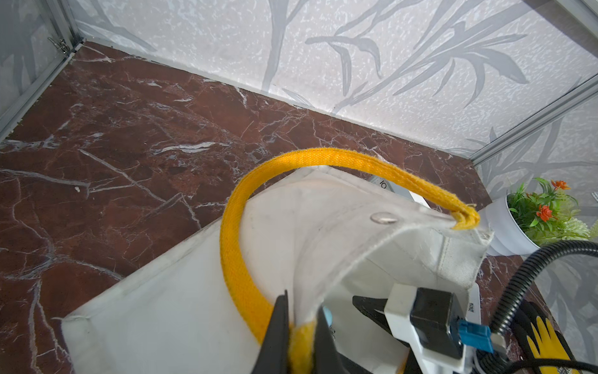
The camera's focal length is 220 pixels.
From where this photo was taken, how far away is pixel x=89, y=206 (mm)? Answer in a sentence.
Measured from the camera, pixel x=89, y=206 is 286 millimetres away.
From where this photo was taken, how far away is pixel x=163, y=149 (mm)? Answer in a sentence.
Measured from the camera, pixel x=163, y=149 is 361 millimetres away.
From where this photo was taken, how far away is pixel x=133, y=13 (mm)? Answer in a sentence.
Measured from the camera, pixel x=133, y=13 is 406 millimetres away.
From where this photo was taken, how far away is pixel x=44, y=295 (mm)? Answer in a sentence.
Measured from the camera, pixel x=44, y=295 is 234 millimetres away.
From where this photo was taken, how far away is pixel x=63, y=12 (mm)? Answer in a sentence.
Measured from the camera, pixel x=63, y=12 is 382 millimetres away.
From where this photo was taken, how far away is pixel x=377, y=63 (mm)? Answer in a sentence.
Measured from the camera, pixel x=377, y=63 is 515 millimetres away.
